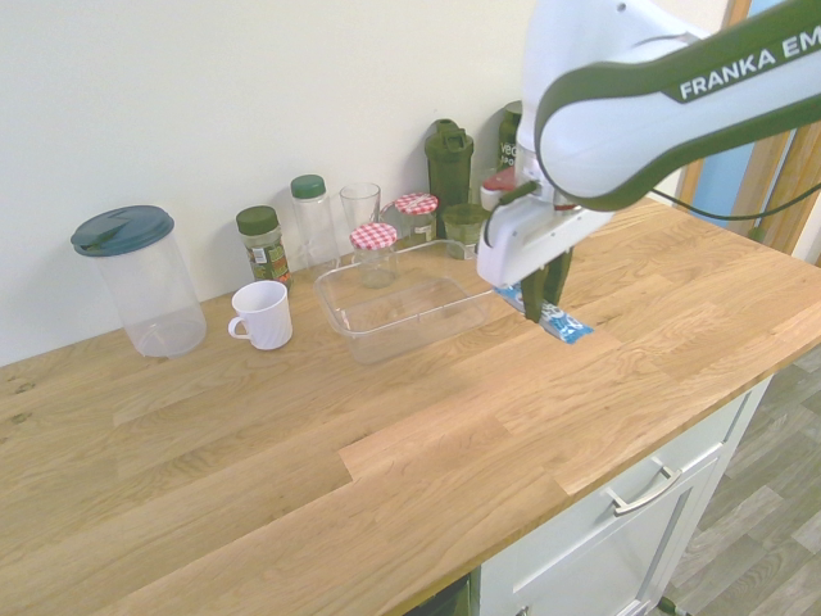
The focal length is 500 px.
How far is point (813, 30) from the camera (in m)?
0.237
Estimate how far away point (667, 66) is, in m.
0.284
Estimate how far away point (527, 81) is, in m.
0.434
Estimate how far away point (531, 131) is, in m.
0.456
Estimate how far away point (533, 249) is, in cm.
50.5
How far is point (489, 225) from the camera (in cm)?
46.6
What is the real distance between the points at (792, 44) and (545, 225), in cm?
26.8
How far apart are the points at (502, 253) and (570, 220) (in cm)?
10.1
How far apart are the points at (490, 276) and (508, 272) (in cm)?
1.8
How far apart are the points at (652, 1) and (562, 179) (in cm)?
15.9
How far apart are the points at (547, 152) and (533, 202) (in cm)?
13.7
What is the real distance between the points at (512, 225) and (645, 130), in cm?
17.3
